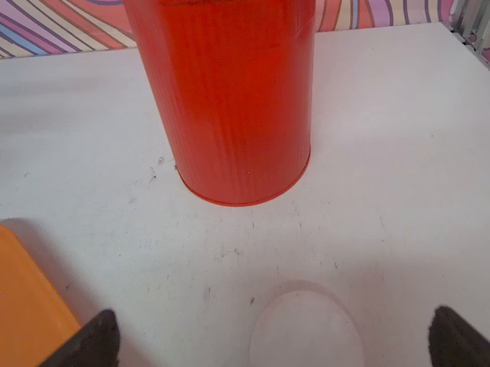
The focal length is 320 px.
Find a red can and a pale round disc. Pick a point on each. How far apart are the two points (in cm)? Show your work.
Red can: pixel (232, 80), depth ≈ 15.9 cm
Pale round disc: pixel (306, 357), depth ≈ 14.8 cm
Difference in the image plane ≈ 12.6 cm
Depth difference = 15.9 - 14.8 = 1.1 cm
Straight-line distance = sqrt(difference in the image plane^2 + depth difference^2) = sqrt(12.6^2 + 1.1^2) = 12.6 cm
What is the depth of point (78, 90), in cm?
32.9
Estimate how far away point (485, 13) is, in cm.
40.6
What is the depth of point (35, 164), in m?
0.258
